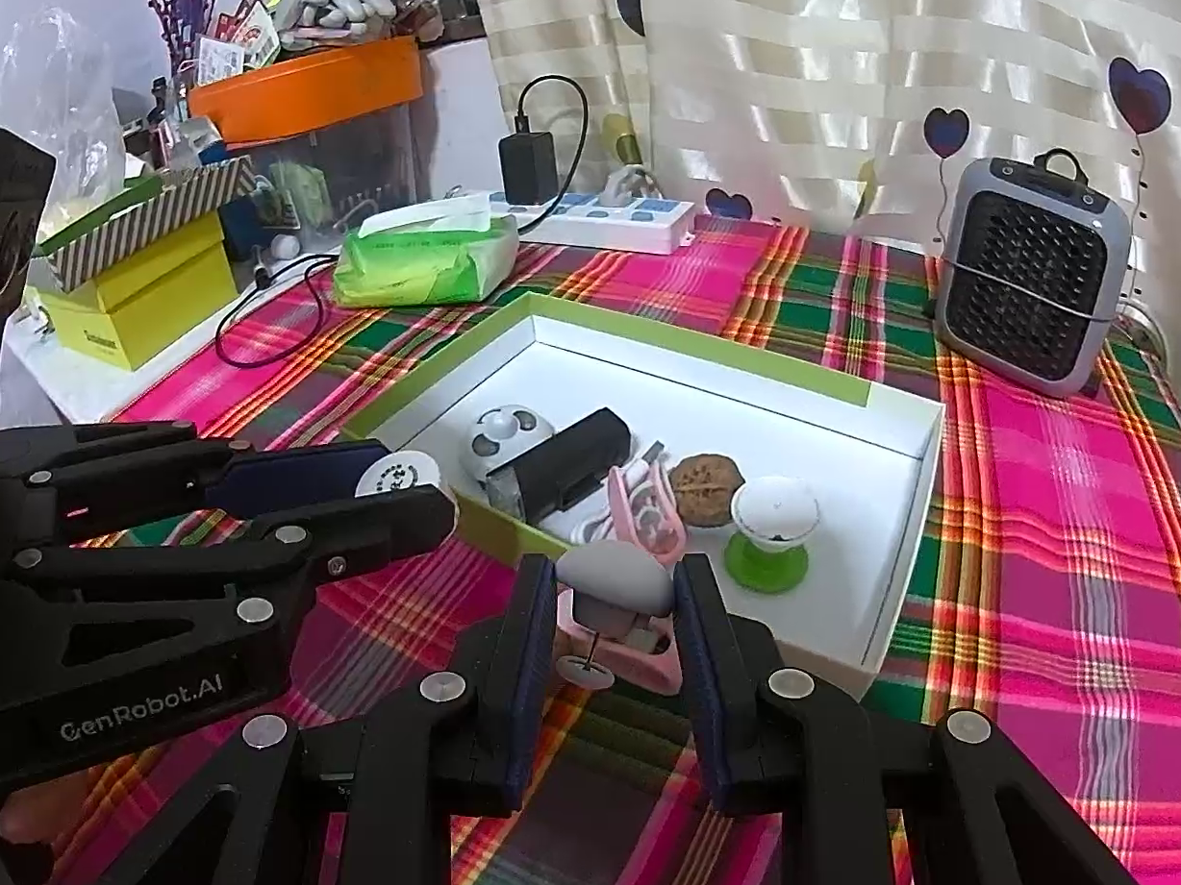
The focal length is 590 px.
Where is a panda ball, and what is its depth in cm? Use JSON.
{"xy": [505, 441], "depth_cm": 26.3}
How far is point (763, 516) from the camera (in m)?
0.203
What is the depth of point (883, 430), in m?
0.264
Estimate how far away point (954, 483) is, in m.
0.251
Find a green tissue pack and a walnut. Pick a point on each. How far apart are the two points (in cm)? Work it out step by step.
Green tissue pack: pixel (424, 258), depth ≈ 41.8 cm
Walnut: pixel (705, 488), depth ≈ 22.7 cm
Gap across the image ≈ 23.0 cm
Depth gap = 41.8 − 22.7 = 19.1 cm
Total distance = √(gap across the image² + depth gap²) = √(23.0² + 19.1²) = 29.9 cm
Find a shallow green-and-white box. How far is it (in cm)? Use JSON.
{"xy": [890, 412], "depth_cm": 25.7}
